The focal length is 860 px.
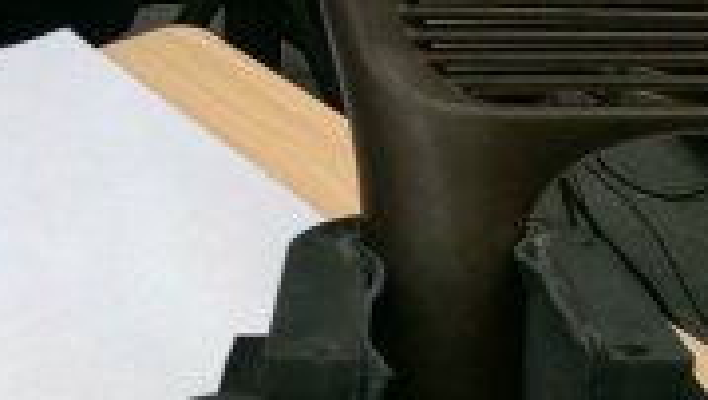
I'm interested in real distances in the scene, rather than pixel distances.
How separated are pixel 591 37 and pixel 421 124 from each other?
2.0 centimetres

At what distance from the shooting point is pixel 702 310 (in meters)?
1.369

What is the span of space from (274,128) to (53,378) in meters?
0.228

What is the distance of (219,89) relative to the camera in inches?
22.05

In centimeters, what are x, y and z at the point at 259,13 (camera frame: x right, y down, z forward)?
(-16.7, -32.8, 154.7)

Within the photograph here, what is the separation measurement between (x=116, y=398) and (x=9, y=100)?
0.229 m

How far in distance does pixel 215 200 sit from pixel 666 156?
1444 mm

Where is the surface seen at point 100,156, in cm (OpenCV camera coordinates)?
(-13.4, -2.3, 46.0)

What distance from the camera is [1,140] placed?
0.464 meters

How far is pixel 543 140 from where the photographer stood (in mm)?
81

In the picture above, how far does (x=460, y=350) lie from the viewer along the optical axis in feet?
0.287

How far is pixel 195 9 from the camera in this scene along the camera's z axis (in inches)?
59.62

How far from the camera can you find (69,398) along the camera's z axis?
0.335 m

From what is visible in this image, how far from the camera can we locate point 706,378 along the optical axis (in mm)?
395

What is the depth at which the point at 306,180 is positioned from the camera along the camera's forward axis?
0.484m

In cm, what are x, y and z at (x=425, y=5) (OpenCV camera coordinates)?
(0.7, -1.9, 8.3)
